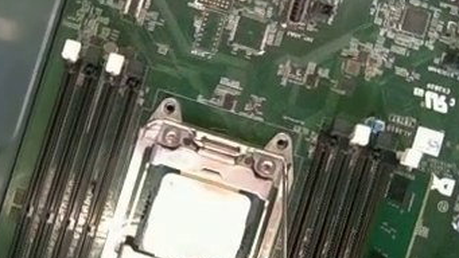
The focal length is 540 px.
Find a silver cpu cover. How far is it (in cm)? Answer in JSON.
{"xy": [201, 196], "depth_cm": 24.5}
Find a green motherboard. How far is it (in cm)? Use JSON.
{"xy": [255, 28], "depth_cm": 25.5}
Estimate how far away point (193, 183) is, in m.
0.24
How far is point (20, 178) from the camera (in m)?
0.26
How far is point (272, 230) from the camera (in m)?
0.25
